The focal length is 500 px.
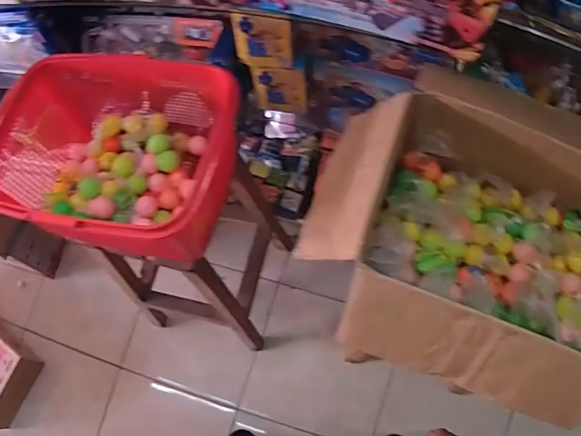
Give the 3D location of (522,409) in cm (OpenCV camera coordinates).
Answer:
(33.3, 25.5, 61.2)

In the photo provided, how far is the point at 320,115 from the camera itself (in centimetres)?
146.2

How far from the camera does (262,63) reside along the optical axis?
93.1 cm

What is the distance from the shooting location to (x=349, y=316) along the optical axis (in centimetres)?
64.7

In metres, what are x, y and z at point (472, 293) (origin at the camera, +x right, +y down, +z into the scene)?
(0.268, 0.103, 0.692)

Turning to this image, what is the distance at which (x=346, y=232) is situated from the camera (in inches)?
25.02

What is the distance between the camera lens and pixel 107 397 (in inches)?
55.56

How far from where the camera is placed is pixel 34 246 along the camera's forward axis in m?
1.42

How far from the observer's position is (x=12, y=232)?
129.8 cm

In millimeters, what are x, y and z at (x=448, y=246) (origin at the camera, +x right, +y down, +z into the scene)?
(241, 38, 737)

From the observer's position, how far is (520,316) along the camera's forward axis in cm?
67.9

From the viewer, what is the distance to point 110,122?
0.83 meters
